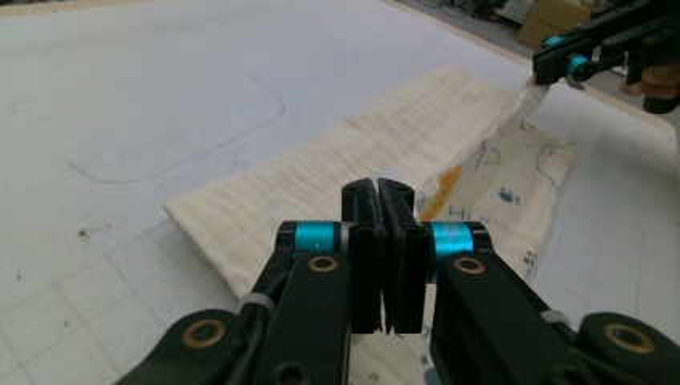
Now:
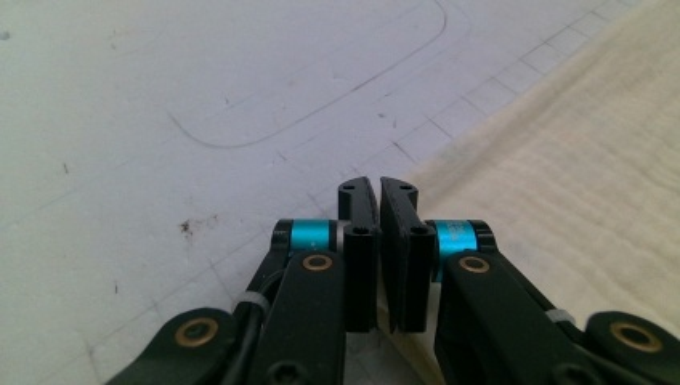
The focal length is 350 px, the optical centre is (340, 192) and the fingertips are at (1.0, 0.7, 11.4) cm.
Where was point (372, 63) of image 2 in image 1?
[231, 131]
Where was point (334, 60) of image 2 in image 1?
[203, 128]
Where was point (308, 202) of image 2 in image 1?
[182, 215]
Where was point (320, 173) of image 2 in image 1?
[191, 197]
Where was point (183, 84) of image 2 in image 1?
[80, 140]
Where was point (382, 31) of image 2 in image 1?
[239, 112]
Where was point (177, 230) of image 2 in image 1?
[75, 235]
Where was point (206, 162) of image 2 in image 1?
[100, 192]
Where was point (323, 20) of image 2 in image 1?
[196, 102]
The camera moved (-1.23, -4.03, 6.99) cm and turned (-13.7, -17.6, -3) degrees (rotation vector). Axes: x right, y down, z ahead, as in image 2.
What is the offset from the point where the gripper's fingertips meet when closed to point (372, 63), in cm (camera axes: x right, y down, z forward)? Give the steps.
Same point in image 1: (231, 131)
Lens distortion: small
Corrected for the turn = (231, 131) rotated by (13.7, 17.6, 3) degrees = (344, 41)
Disparity in x = 344 - 372 = -28 px
Pixels from centre = 344 - 340 = 4 px
Depth = (focal length · move right - pixels from centre · move ahead) / disparity = (350 · (-1.23) - 4 · 6.99) / (-28) = (-430.5 - 27.96) / (-28) = -458.46 / (-28) = 16.4 cm
Right of the camera = (x - centre x) · depth / focal length = (372 - 340) · 16.4 / 350 = 1.5 cm
Down from the camera = (y - centre y) · depth / focal length = (63 - 192) · 16.4 / 350 = -6.0 cm
Offset = (right, down, depth) - fingertips = (1.5, -6.0, 16.4) - (1.0, 0.7, 11.4) = (0.5, -6.7, 5.0) cm
Between the fingers? no
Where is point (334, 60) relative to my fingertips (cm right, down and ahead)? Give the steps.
Same point in image 1: (203, 128)
Lens distortion: small
Corrected for the turn = (203, 128) rotated by (13.7, 17.6, 3) degrees = (317, 39)
Disparity in y = 39 - 60 = -21 px
Pixels from centre = 39 - 192 = -153 px
Depth = (focal length · move down - pixels from centre · move ahead) / disparity = (350 · (-4.03) - (-153) · 6.99) / (-21) = (-1410.5 - (-1069.47)) / (-21) = -341.03 / (-21) = 16.2 cm
Right of the camera = (x - centre x) · depth / focal length = (334 - 340) · 16.2 / 350 = -0.3 cm
Down from the camera = (y - centre y) · depth / focal length = (60 - 192) · 16.2 / 350 = -6.1 cm
Offset = (right, down, depth) - fingertips = (-0.3, -6.1, 16.2) - (1.0, 0.7, 11.4) = (-1.3, -6.8, 4.8) cm
Between the fingers? no
